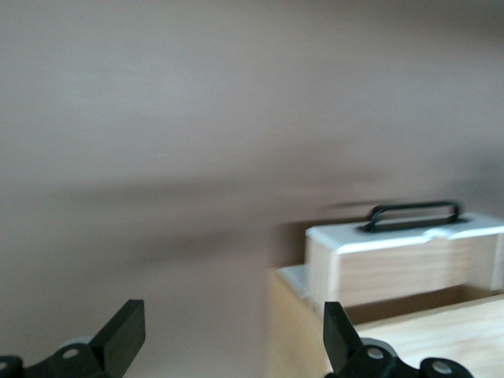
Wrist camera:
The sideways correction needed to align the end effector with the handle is 17.1 cm right.
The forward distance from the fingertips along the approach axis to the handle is 25.2 cm.
